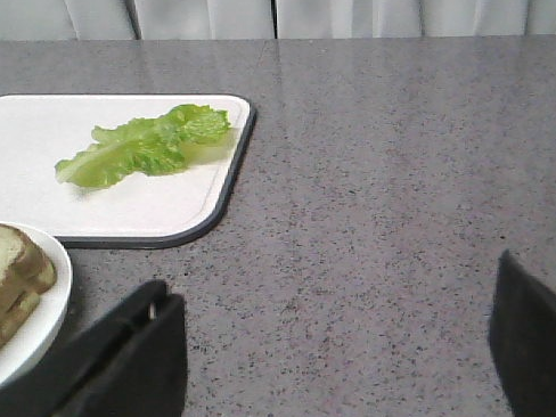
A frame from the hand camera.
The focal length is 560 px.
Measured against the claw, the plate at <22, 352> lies left.
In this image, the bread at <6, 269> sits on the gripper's left.
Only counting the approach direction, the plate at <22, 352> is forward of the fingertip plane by 0.173 metres.
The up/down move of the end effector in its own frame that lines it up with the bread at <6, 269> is 0.116 metres down.
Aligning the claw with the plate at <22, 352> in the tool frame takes 0.181 metres to the left and 0.150 metres down.
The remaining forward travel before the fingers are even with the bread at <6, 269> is 0.209 metres.
